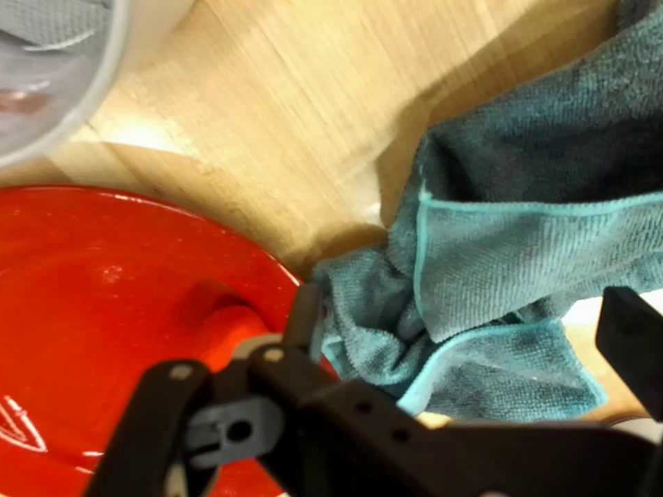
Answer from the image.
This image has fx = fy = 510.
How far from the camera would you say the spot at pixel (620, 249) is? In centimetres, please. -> Somewhere near 18.2 centimetres.
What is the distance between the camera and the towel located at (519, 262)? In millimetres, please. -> I'd say 187 millimetres.
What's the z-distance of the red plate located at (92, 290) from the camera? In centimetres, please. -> About 28.2 centimetres from the camera.
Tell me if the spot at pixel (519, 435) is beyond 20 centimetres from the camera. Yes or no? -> no
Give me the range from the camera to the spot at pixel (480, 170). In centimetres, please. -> Maybe 21.1 centimetres.
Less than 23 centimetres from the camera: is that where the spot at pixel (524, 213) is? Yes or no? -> yes
